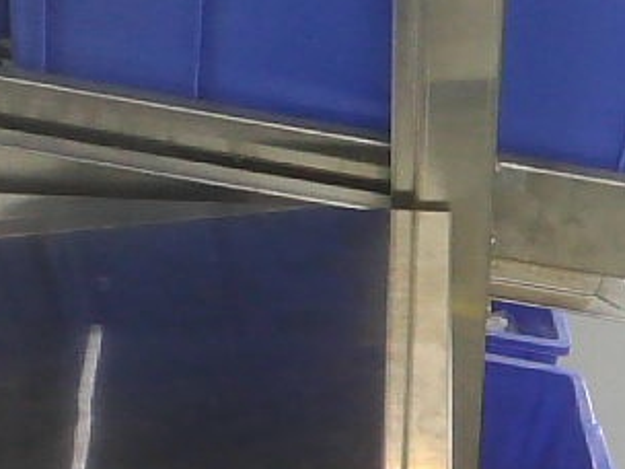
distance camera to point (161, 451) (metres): 0.402
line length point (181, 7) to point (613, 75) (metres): 0.271
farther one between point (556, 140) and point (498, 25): point (556, 140)
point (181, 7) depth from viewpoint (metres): 0.646
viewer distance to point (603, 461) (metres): 1.115
